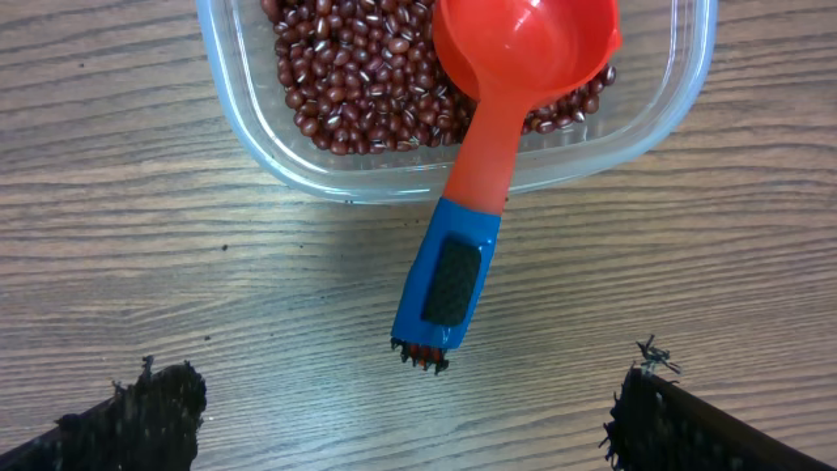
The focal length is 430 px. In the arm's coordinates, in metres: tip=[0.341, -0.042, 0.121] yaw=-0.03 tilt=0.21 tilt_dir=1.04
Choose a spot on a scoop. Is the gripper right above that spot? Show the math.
Scoop: pixel (504, 106)
Where the gripper would land: (402, 317)
Offset right in the picture ≈ 0.034 m
Offset up in the picture ≈ 0.064 m
Picture right, in the arm's axes = (cos(yaw), sin(yaw)) = (cos(-0.03), sin(-0.03)) = (1.000, -0.030)
Picture up, in the arm's axes = (-sin(yaw), cos(yaw)) = (0.030, 1.000)
Move = offset right * picture right + offset up * picture up = 0.034 * (1.000, -0.030) + 0.064 * (0.030, 1.000) = (0.036, 0.063) m
Goal = tip + move = (0.341, -0.042) + (0.036, 0.063) = (0.377, 0.021) m
Length of the move = sqrt(0.036^2 + 0.063^2) = 0.073 m
Lined up (within 0.02 m)? 0.073 >= 0.02, so no
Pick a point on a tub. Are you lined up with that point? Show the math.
Tub: pixel (249, 124)
Where the gripper would land: (402, 317)
Offset right in the picture ≈ -0.047 m
Offset up in the picture ≈ 0.059 m
Picture right, in the arm's axes = (cos(yaw), sin(yaw)) = (cos(-0.03), sin(-0.03)) = (1.000, -0.030)
Picture up, in the arm's axes = (-sin(yaw), cos(yaw)) = (0.030, 1.000)
Move = offset right * picture right + offset up * picture up = -0.047 * (1.000, -0.030) + 0.059 * (0.030, 1.000) = (-0.045, 0.060) m
Goal = tip + move = (0.341, -0.042) + (-0.045, 0.060) = (0.296, 0.018) m
Length of the move = sqrt((-0.045)^2 + 0.060^2) = 0.075 m
Lined up (within 0.02 m)? 0.075 >= 0.02, so no
